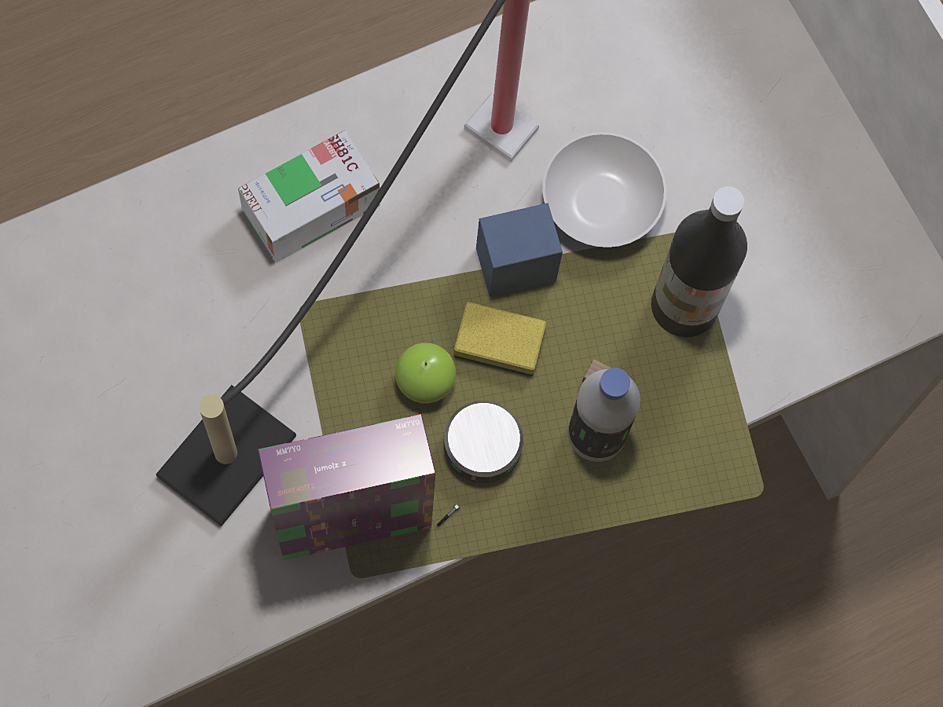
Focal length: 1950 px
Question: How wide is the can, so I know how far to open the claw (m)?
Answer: 0.08

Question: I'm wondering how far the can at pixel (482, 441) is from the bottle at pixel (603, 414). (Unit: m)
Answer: 0.16

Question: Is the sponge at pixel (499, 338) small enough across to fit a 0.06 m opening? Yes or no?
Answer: no

